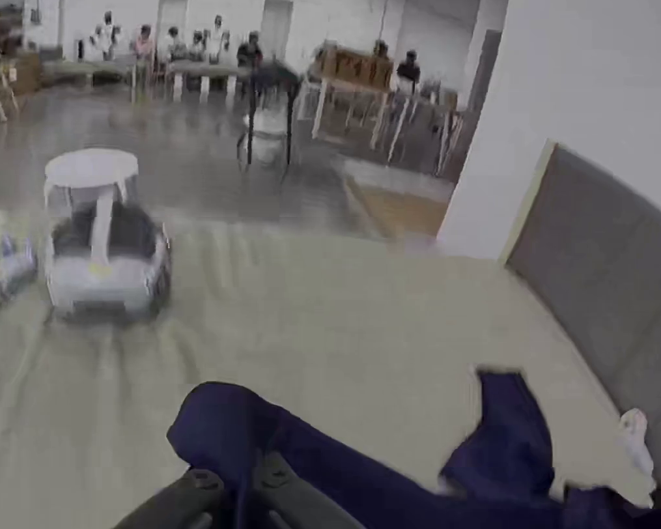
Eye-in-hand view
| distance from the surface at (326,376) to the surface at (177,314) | 251 mm |
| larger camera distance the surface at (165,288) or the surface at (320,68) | The surface at (320,68) |
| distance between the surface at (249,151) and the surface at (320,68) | 1678 mm |
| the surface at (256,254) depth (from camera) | 765 mm |
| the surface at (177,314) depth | 541 mm |
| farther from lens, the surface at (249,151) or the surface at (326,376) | The surface at (249,151) |
